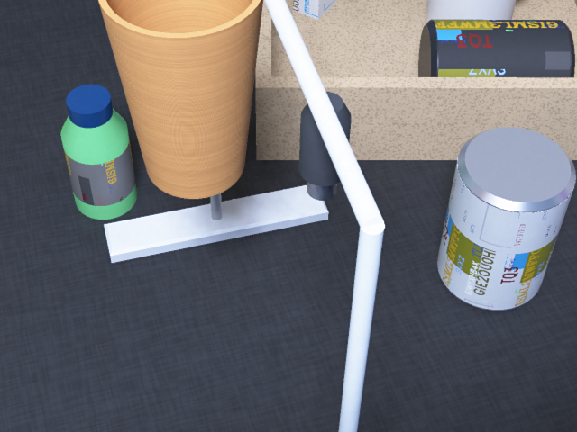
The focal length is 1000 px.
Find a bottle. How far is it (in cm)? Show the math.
Pixel: (98, 154)
Edge pixels: (66, 158), (129, 145)
Size in pixels = sqrt((129 - 66)**2 + (158 - 145)**2) = 64 px
Real size ~ 4.4 cm
Distance = focal length * real size / size in pixels = 1000 * 4.4 / 64 = 68.8 cm
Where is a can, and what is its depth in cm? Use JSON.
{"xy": [504, 217], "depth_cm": 61.5}
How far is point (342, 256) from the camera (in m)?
0.719
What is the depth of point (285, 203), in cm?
73.6
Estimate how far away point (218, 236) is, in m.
0.720
